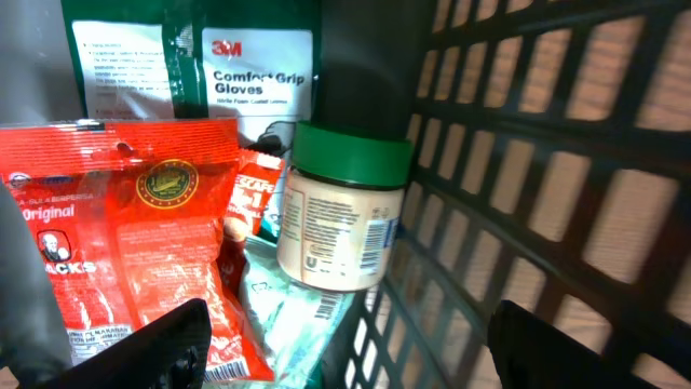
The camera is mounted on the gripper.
the red bag at 119,238 lateral side vs the fingertips - Left.
claw tip to the jar at 340,211 distance - 0.086 metres.
the red bag at 119,238 forward separation from the gripper tips along the gripper's axis - 0.076 metres.
